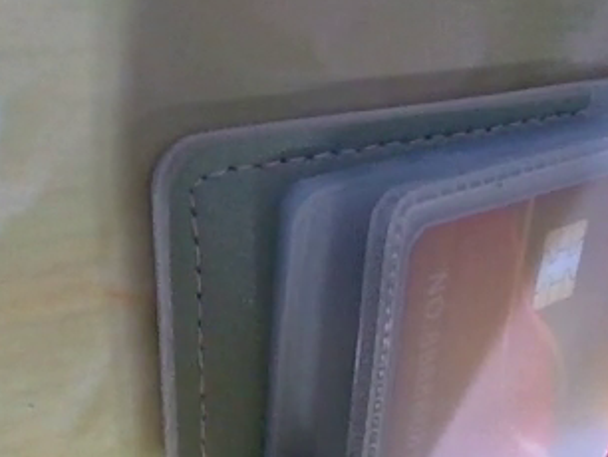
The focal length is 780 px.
Is the spot at (78,106) nearer the camera than the spot at (503,344) is?
Yes.
How far is the spot at (114,78) from me, looking through this camera? Reply in plain English.
The spot at (114,78) lies at roughly 2.7 inches from the camera.
Estimate the camera's range to the spot at (221,56). Reply in plain English.
The spot at (221,56) sits 2.9 inches from the camera.
Does the spot at (318,157) sit beyond the 1.3 inches mark from the camera?
Yes.
Find the distance between the spot at (213,142) and the camera. Reply in plain English.
The range from the camera to the spot at (213,142) is 3.0 inches.
Tell me the distance from the viewpoint to the spot at (142,26). Reply in plain English.
The camera depth at the spot at (142,26) is 2.7 inches.
